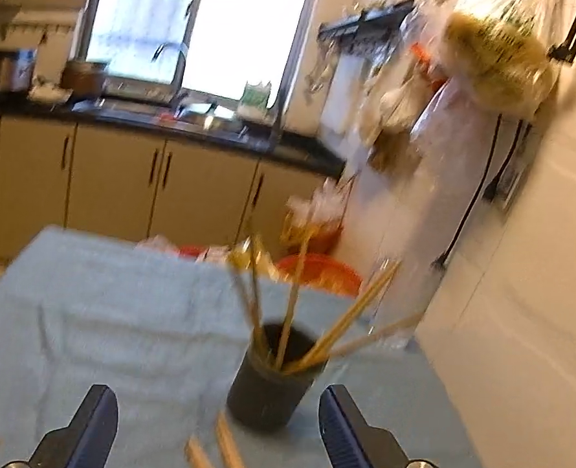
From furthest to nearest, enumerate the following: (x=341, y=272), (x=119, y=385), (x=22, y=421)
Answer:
(x=341, y=272) → (x=119, y=385) → (x=22, y=421)

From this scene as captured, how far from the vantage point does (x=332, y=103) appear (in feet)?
5.901

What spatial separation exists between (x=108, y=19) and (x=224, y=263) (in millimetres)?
1673

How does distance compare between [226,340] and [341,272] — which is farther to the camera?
[341,272]

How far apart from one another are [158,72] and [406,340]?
187.3 cm

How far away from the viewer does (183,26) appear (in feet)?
6.123

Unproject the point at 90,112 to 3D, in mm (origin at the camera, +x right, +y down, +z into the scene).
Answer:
(-756, -508, 1398)

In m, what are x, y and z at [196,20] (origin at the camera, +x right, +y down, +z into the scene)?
(-0.427, -1.144, 1.852)

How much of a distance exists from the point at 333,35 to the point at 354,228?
3.089 feet

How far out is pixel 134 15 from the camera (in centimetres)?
181.9

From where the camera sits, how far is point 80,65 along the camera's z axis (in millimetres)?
1553

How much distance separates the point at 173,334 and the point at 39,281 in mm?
211

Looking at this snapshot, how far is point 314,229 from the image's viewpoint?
143.2 centimetres

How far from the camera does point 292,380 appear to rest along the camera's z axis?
0.360 m

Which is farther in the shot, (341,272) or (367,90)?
(367,90)

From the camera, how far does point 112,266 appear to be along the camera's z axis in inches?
22.87

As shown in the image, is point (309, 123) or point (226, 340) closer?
point (226, 340)

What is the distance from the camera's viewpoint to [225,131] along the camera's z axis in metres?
1.643

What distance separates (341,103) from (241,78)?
0.613 metres

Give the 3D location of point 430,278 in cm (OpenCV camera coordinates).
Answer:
(23.2, 6.4, 61.2)

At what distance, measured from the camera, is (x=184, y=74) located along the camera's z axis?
1914 mm

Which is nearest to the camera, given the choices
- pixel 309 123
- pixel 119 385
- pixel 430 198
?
pixel 119 385

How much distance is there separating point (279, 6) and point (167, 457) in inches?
84.63
